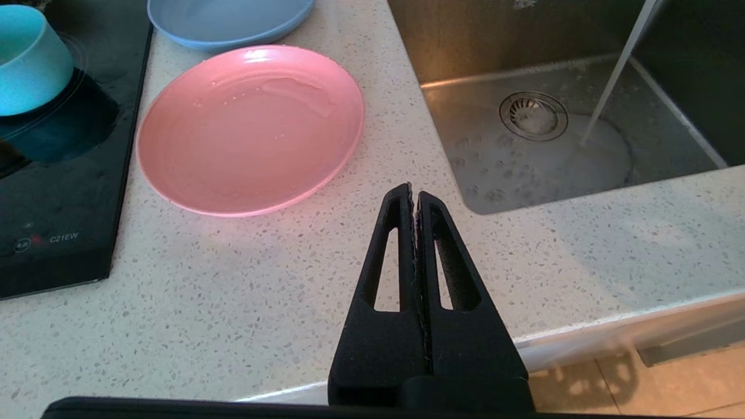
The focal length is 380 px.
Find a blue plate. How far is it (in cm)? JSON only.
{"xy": [210, 25], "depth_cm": 46.3}
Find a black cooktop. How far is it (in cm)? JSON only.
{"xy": [66, 141], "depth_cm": 36.4}
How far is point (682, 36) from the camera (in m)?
0.62
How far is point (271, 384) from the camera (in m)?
0.25
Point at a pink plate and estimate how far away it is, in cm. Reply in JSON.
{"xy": [249, 134], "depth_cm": 36.5}
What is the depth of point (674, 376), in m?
0.85
